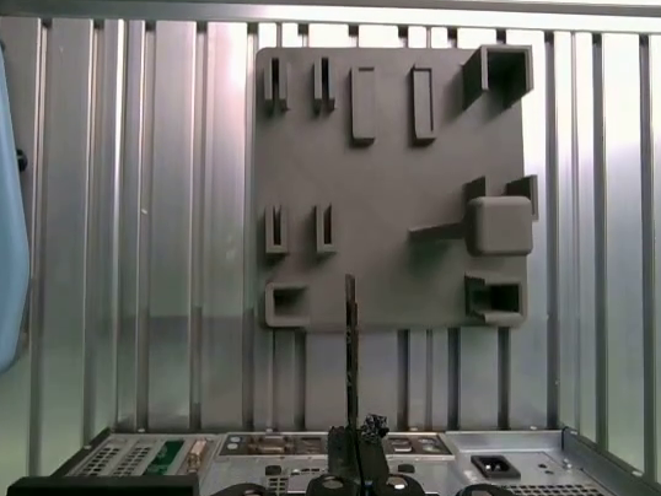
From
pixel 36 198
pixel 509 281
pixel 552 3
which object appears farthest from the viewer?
pixel 552 3

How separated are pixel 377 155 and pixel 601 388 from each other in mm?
255

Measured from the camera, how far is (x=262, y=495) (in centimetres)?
10.8

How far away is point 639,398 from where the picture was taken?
15.20 inches

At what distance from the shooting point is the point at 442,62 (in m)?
0.38

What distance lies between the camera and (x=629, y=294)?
38.8 cm

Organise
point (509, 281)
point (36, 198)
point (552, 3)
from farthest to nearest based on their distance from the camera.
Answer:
point (552, 3)
point (36, 198)
point (509, 281)

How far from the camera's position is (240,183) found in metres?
0.37

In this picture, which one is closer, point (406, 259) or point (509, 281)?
point (509, 281)

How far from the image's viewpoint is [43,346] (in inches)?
14.15

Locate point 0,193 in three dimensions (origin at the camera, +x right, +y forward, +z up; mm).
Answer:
(-220, 319, 37)

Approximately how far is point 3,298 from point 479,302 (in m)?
0.33

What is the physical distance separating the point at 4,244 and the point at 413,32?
0.34 meters

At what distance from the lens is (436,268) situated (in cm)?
37.4

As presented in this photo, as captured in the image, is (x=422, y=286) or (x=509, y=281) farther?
(x=422, y=286)

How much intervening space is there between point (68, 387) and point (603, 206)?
43.8 centimetres

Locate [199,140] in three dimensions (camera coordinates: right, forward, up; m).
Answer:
(-0.100, 0.370, 0.082)

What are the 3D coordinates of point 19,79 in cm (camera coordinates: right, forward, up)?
(-23.7, 36.2, 12.9)

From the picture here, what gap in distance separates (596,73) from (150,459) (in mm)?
439

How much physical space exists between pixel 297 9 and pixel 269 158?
0.12 m

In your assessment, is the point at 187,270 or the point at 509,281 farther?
the point at 187,270

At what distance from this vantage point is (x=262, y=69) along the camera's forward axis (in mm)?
371

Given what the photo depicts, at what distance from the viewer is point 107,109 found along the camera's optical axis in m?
0.37
